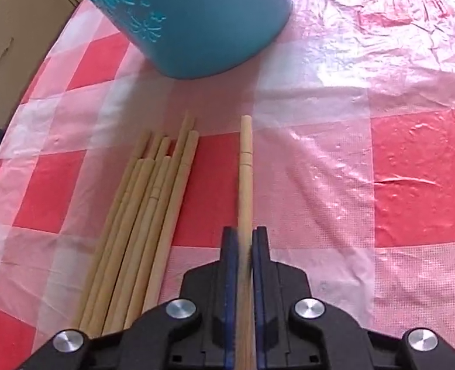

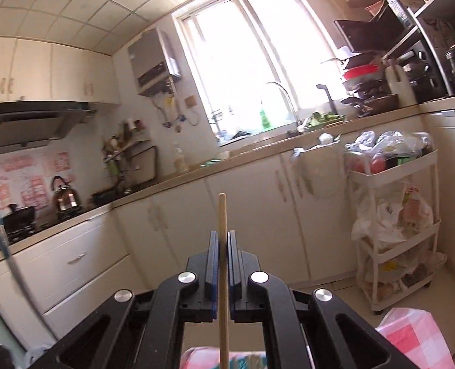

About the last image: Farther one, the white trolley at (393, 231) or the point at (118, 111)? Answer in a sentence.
I think the point at (118, 111).
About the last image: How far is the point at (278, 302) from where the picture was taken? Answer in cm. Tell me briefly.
Somewhere near 6.5 cm.
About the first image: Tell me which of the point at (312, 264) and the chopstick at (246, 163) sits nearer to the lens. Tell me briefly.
The point at (312, 264), I think.
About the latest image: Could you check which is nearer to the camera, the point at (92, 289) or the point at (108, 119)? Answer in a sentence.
I'd say the point at (92, 289).
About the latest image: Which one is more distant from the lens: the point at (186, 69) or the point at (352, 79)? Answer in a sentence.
The point at (186, 69) is the farther one.
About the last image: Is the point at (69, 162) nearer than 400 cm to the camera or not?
yes
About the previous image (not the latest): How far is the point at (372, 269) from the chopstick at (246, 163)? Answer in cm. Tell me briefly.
Approximately 7.0 cm.
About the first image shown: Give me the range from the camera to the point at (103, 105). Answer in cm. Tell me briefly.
About 23.2 cm from the camera.
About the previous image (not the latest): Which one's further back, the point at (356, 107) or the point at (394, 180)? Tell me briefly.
the point at (356, 107)
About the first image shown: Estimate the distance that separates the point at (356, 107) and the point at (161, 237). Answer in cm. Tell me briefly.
roughly 10.6 cm
